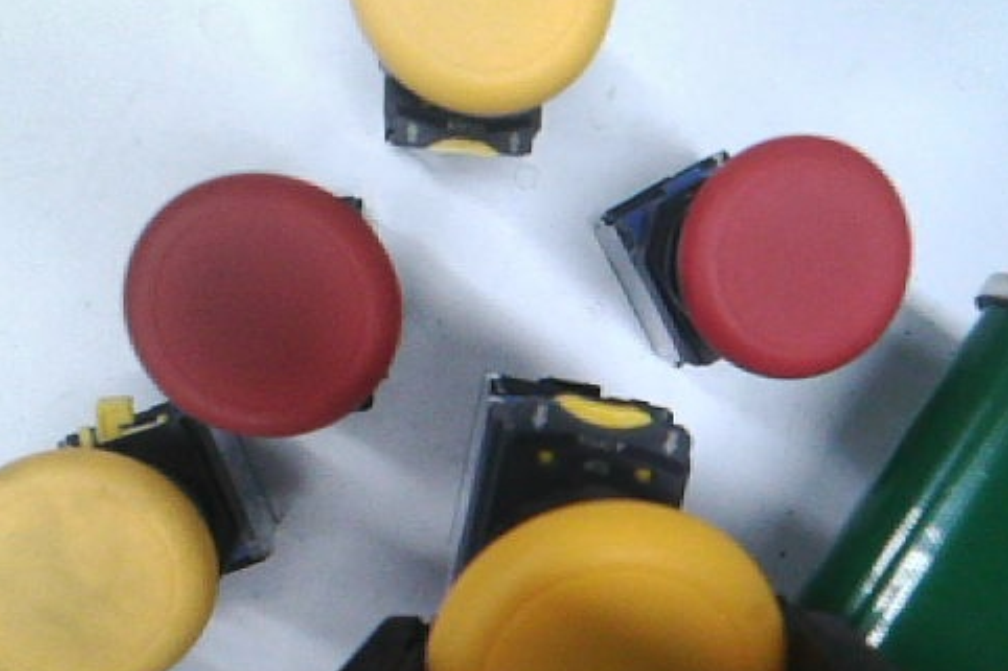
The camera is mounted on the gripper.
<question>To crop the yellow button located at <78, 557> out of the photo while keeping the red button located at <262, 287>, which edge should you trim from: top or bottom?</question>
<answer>Bottom</answer>
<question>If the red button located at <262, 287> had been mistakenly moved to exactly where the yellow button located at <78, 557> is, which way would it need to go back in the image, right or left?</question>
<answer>Right</answer>
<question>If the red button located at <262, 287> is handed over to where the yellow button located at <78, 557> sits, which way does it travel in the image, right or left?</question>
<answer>Left</answer>
